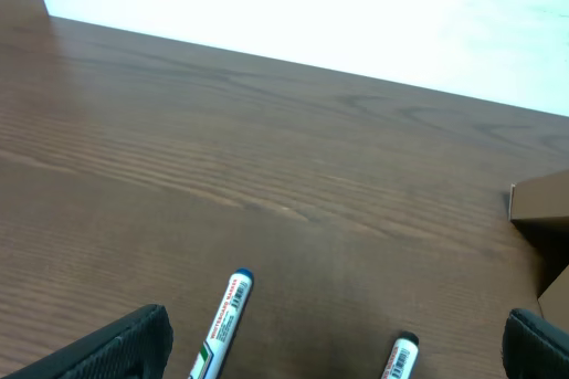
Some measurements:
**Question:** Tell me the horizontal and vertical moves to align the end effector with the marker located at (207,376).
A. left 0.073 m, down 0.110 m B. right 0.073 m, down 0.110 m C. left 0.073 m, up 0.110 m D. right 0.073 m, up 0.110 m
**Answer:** A. left 0.073 m, down 0.110 m

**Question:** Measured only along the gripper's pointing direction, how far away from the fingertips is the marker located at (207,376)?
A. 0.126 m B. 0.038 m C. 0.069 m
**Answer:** C. 0.069 m

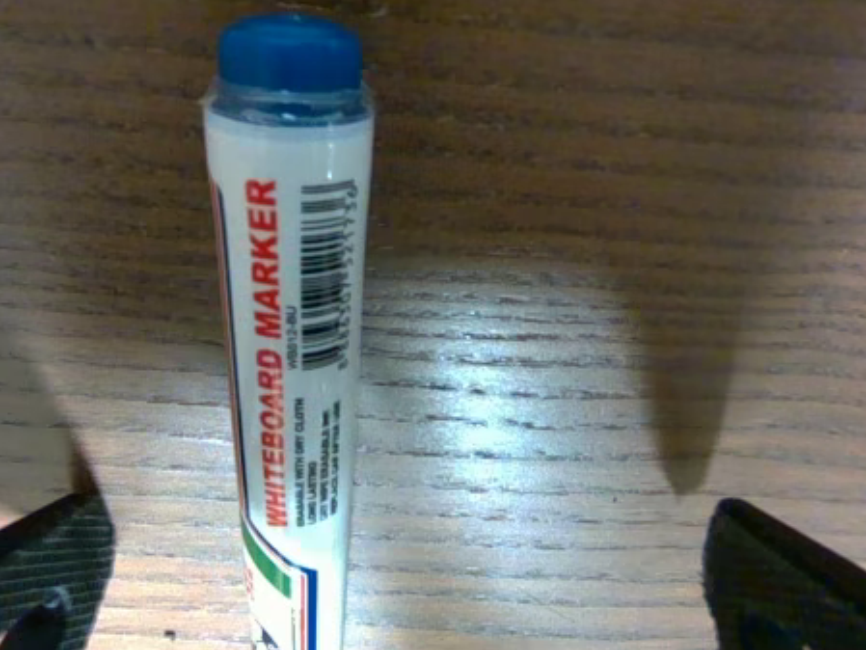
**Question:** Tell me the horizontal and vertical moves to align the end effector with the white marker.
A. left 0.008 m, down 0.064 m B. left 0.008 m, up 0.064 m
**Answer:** B. left 0.008 m, up 0.064 m

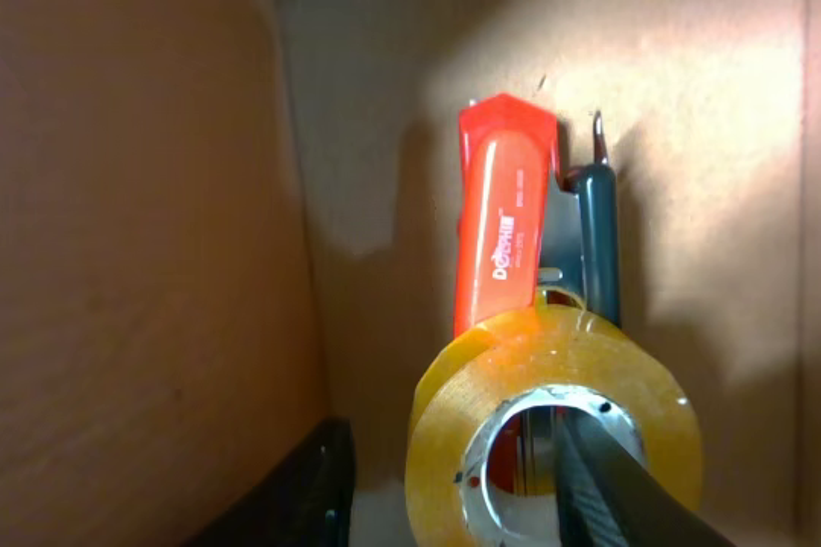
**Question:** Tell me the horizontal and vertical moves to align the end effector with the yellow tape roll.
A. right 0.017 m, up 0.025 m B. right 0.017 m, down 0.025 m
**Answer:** A. right 0.017 m, up 0.025 m

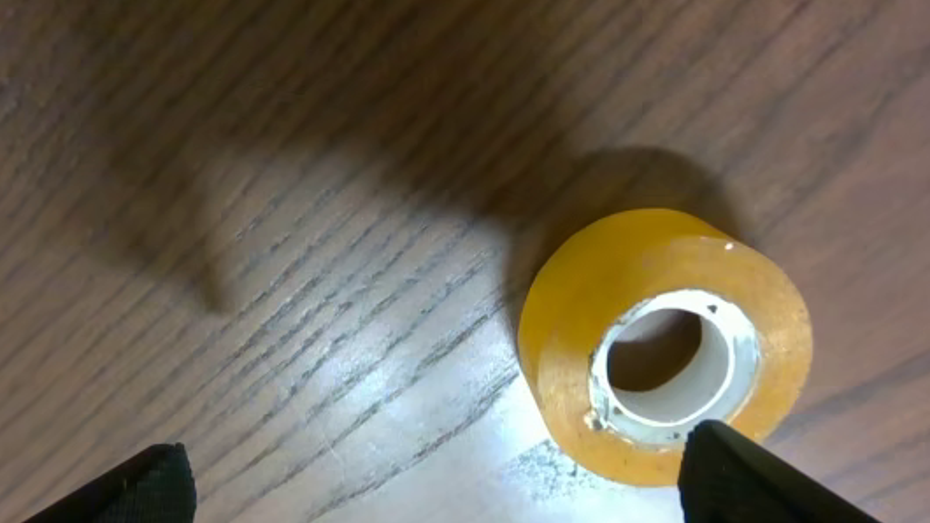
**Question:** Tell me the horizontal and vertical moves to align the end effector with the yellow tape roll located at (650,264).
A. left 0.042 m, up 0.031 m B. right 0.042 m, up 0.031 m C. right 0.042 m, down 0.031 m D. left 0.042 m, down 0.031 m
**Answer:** B. right 0.042 m, up 0.031 m

